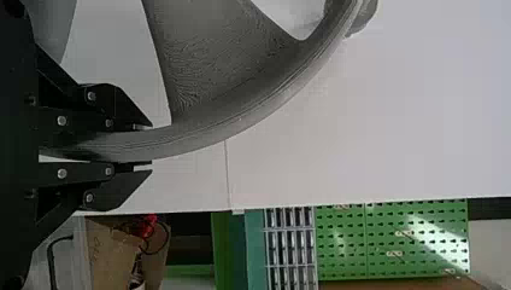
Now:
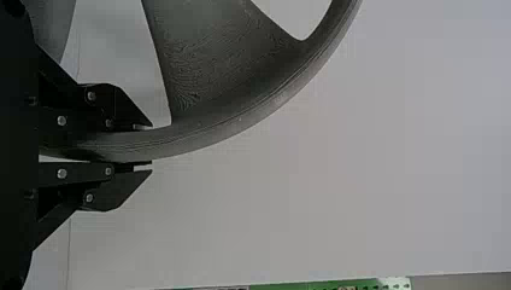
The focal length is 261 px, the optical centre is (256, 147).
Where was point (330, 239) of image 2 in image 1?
[461, 162]
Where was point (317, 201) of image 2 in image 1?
[450, 127]
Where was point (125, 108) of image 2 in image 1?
on the gripper
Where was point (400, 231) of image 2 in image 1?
out of view
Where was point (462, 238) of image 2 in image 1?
out of view
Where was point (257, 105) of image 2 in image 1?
moved
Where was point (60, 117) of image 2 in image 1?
on the gripper
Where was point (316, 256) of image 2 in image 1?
[447, 177]
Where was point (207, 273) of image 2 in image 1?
[349, 192]
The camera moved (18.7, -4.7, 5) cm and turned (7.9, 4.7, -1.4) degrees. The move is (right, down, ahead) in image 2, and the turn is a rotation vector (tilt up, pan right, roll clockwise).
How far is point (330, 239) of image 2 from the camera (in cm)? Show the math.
In image 1: (461, 162)
Lens distortion: small
With the camera's turn undone = (461, 162) rotated by (-7.9, -4.7, 1.4) degrees = (431, 201)
Disparity in x = 431 − 330 = 101 px
Pixels from centre = 431 − 256 = 175 px
Depth = (focal length × move right − pixels from centre × move ahead) ÷ disparity = (261 × 18.7 − 175 × 5) ÷ 101 = (4880.7 − 875) ÷ 101 = 4005.7 ÷ 101 = 39.7 cm
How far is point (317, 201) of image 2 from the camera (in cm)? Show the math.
In image 1: (450, 127)
Lens distortion: small
With the camera's turn undone = (450, 127) rotated by (-7.9, -4.7, 1.4) degrees = (419, 167)
Disparity in x = 419 − 317 = 102 px
Pixels from centre = 419 − 256 = 163 px
Depth = (focal length × move right − pixels from centre × move ahead) ÷ disparity = (261 × 18.7 − 163 × 5) ÷ 102 = (4880.7 − 815) ÷ 102 = 4065.7 ÷ 102 = 39.9 cm
